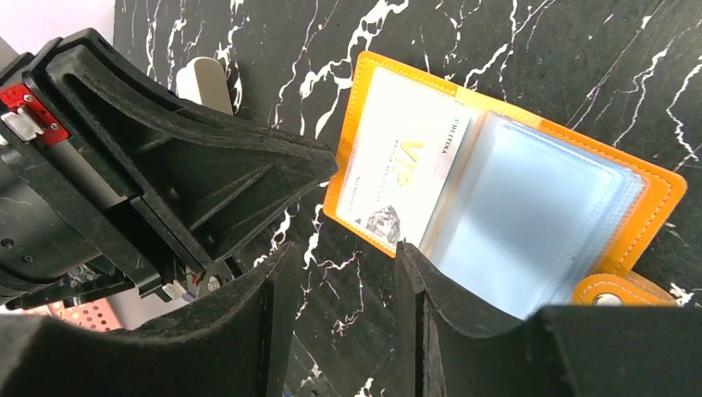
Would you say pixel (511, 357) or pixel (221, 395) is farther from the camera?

pixel (221, 395)

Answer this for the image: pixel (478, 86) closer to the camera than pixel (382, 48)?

yep

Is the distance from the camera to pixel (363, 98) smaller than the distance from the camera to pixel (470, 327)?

nope

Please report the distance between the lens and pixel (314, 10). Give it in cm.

26.0

